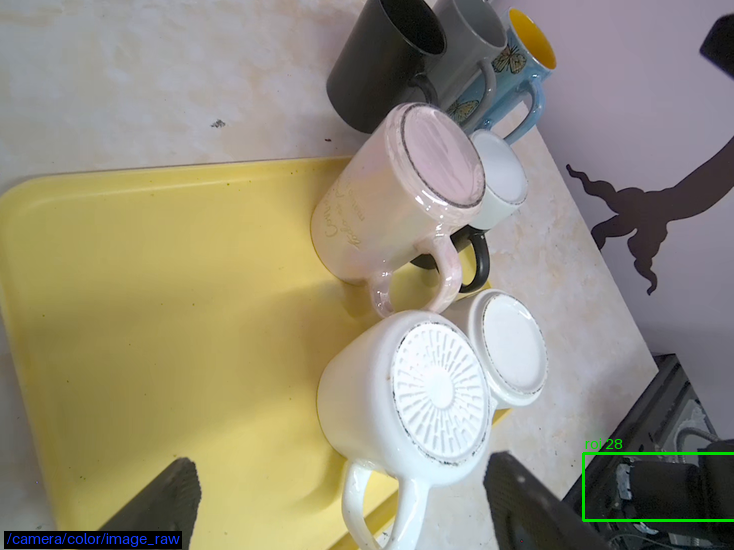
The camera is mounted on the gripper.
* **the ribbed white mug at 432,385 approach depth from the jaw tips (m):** 0.086
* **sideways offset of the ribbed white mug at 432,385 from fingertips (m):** 0.054 right
